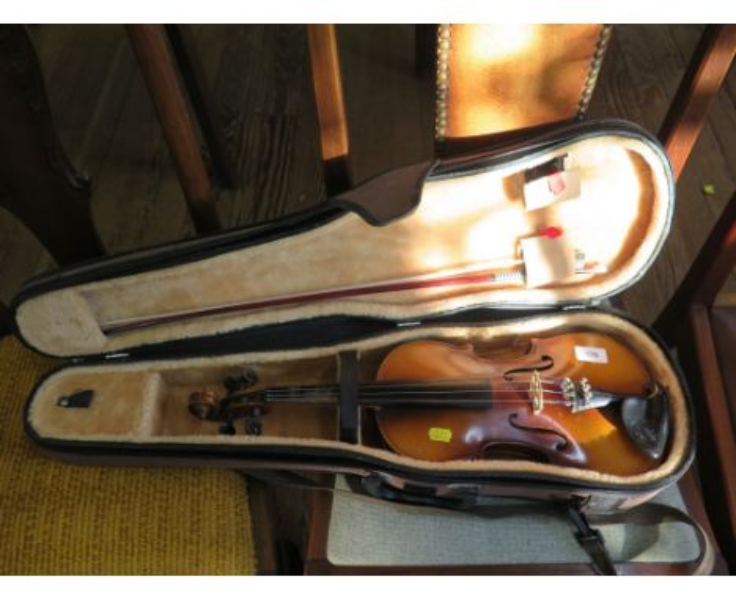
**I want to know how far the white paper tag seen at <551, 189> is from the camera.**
1.139 m

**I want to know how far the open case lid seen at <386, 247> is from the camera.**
1.197 m

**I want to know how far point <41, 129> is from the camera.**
1.136 m

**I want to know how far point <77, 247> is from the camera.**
1.301 m

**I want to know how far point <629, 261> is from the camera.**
1.221 m

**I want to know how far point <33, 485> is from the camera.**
1.177 m

